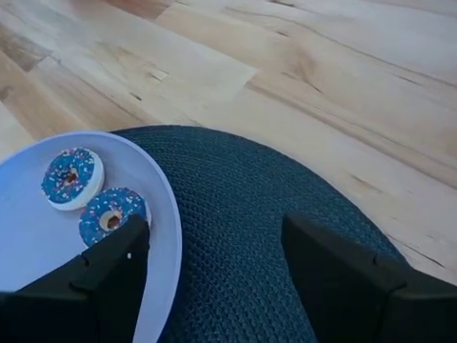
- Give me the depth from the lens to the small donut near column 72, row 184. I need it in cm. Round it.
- 22 cm
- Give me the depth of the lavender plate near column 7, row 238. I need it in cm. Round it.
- 24 cm
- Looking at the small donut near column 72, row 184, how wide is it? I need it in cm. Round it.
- 5 cm
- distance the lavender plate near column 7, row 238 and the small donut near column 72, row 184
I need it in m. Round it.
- 0.07 m
